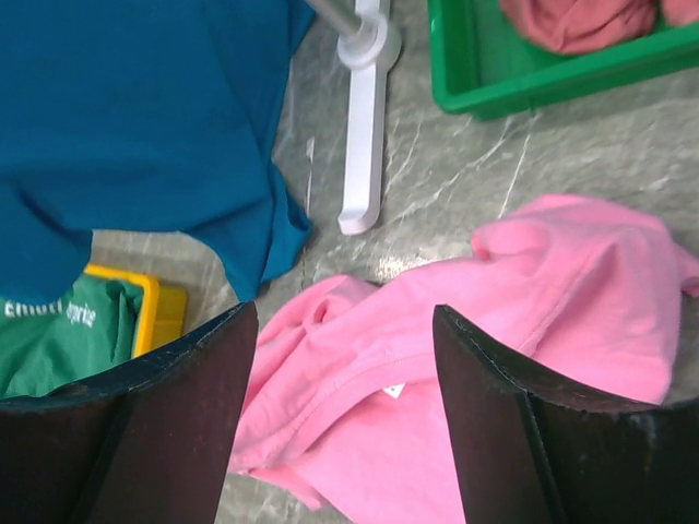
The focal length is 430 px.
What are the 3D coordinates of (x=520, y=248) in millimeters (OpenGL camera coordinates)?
(93, 7, -245)

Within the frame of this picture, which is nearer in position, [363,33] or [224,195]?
[363,33]

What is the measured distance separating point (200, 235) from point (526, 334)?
1.068 ft

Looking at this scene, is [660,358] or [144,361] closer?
[144,361]

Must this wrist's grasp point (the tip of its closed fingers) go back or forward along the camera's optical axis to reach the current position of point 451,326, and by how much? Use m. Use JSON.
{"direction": "back", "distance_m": 0.029}

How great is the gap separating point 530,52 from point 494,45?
1.29 inches

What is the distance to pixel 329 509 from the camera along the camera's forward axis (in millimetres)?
390

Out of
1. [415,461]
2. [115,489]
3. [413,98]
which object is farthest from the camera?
[413,98]

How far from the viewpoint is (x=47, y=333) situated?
615mm

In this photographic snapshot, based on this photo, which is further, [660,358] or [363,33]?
[363,33]

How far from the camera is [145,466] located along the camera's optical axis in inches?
2.90

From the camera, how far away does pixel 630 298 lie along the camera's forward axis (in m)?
0.221

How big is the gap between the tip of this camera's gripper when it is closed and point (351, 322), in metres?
0.176

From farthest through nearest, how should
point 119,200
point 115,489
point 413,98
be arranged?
point 413,98 → point 119,200 → point 115,489

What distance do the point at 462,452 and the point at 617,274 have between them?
15.6 centimetres

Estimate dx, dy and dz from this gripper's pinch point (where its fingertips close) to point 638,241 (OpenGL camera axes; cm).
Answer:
(14.7, 2.8, -6.5)

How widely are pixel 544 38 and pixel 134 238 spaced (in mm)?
548

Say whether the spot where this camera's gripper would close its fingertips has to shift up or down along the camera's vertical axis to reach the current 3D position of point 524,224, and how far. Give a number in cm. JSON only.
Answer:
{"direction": "up", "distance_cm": 3.9}

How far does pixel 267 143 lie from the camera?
0.474 meters

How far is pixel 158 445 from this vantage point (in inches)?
3.10

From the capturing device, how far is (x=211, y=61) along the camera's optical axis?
404 millimetres

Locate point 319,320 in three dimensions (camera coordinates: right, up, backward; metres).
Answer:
(-0.035, -0.054, -0.385)

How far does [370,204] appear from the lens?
0.385 m

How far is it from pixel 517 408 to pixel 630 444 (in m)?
0.025

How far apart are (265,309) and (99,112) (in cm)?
23.5

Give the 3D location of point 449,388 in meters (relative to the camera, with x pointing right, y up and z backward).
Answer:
(0.026, -0.037, -0.122)

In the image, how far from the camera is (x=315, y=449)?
1.098ft
